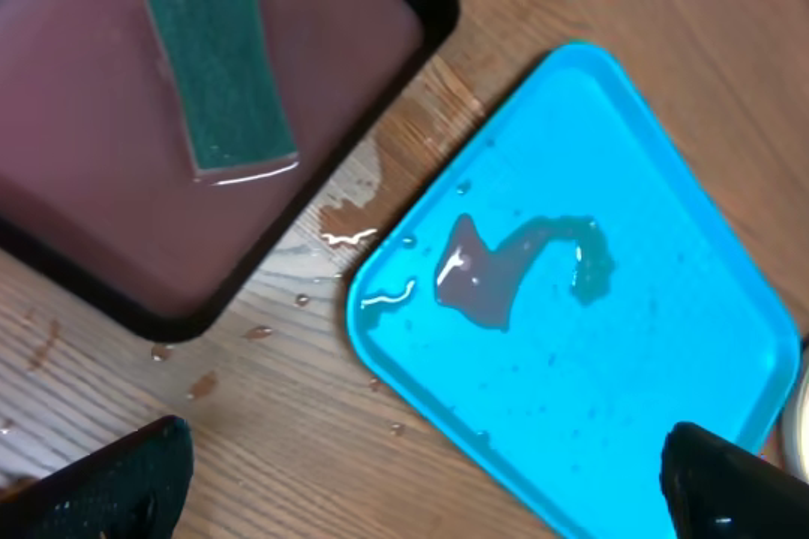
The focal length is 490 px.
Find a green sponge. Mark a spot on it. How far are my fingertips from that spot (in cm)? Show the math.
Where the fingertips would meet: at (421, 443), depth ≈ 9.5 cm
Green sponge: at (223, 90), depth ≈ 25.3 cm
Forward = object depth - fingertip depth = 25.3 - 9.5 = 15.8 cm
Right of the fingertips ≈ -10.5 cm
Down from the fingertips ≈ -12.8 cm
Distance = √(forward² + right² + down²) = √(15.8² + (-10.5)² + (-12.8)²) = 22.9 cm
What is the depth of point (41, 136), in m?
0.246
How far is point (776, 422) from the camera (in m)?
0.499
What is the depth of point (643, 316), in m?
0.418
